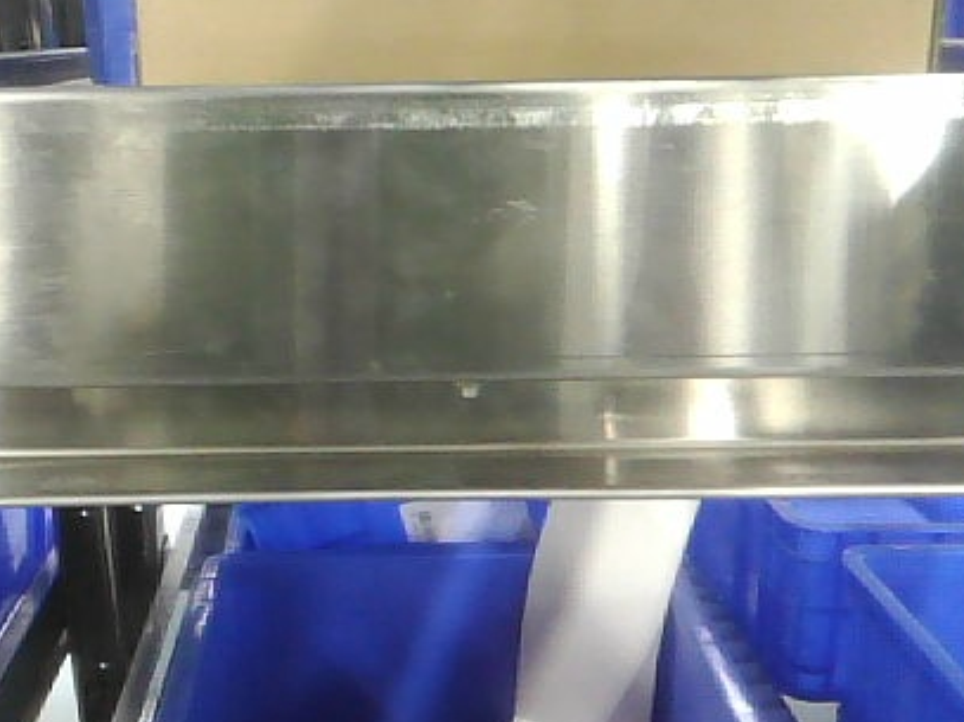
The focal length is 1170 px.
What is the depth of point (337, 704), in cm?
90.9
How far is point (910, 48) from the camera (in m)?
0.29
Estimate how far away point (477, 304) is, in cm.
27.1
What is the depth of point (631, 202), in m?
0.26
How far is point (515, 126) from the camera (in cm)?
26.0
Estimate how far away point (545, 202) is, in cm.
26.3
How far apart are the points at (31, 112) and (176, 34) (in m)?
0.10
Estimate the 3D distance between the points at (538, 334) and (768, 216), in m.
0.06
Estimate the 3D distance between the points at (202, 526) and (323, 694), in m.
0.49
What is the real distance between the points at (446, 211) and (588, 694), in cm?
67.8
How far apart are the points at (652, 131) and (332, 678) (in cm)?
71.7
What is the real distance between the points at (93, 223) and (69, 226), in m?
0.005
